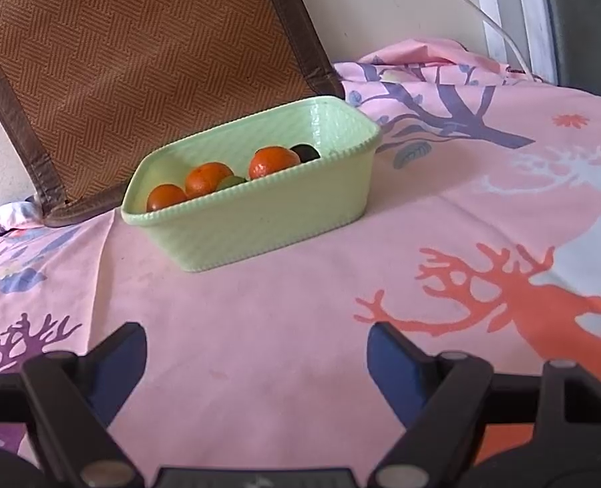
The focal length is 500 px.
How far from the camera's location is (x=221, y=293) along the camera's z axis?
293 mm

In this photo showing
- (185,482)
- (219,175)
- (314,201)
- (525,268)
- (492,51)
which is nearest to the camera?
(185,482)

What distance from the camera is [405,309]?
0.239m

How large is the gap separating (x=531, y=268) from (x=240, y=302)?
0.159 meters

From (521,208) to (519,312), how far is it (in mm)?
90

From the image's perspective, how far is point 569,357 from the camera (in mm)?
186

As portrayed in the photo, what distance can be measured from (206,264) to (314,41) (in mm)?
359

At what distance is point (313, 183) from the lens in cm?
29.2

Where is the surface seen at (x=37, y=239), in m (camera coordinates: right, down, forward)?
(-0.278, -0.002, 0.478)

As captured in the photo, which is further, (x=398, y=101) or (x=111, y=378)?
(x=398, y=101)

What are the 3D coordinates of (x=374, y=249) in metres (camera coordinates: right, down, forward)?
(0.043, 0.003, 0.289)

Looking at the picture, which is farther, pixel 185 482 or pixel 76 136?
pixel 76 136

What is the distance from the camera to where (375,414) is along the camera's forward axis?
0.631 feet

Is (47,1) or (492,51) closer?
(47,1)

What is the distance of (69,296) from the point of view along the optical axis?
13.25 inches

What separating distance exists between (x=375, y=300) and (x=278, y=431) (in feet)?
0.286

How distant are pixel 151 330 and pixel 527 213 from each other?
23.0cm

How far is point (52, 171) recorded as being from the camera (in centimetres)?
55.5

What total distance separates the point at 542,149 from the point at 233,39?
36.3 cm

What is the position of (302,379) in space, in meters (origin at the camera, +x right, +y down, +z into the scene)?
(0.001, 0.061, 0.219)

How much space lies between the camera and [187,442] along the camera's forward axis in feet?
0.655

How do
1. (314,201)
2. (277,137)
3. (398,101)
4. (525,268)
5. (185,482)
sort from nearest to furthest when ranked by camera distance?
(185,482) < (525,268) < (314,201) < (277,137) < (398,101)

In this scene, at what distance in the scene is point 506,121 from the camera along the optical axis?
39.7 cm
